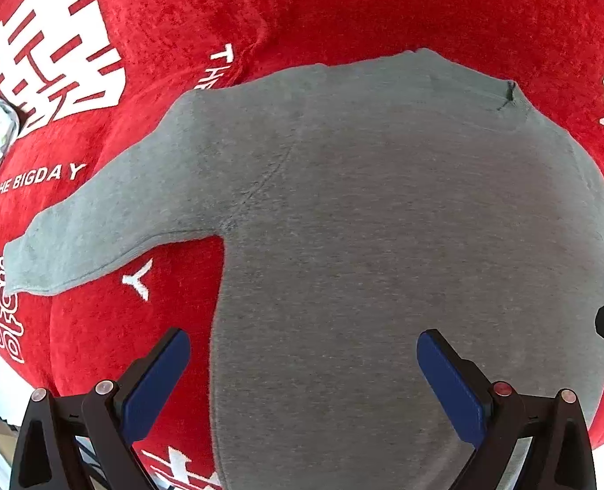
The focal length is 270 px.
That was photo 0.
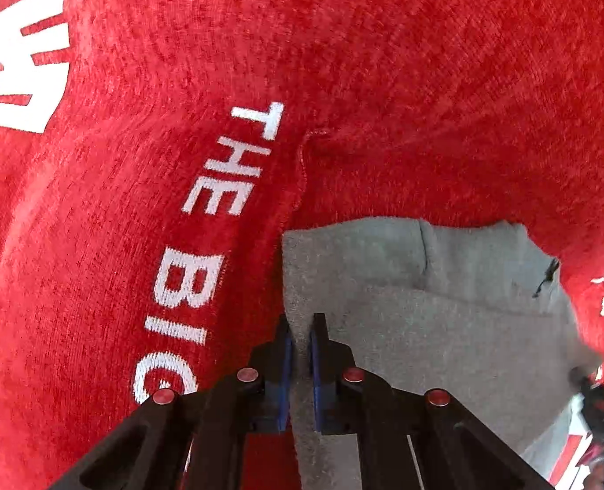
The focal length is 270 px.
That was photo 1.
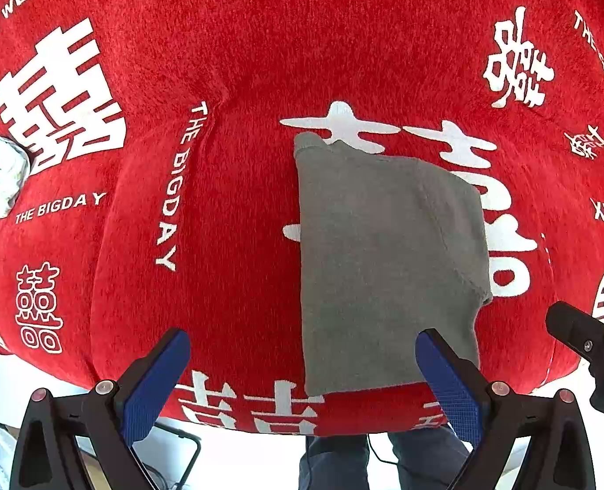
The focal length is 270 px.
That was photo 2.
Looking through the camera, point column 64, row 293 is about 14.1 inches away.
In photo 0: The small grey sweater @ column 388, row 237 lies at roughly 6.9 inches from the camera.
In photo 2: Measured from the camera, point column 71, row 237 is 15.0 inches away.
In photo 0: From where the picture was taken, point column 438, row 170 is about 7.4 inches away.
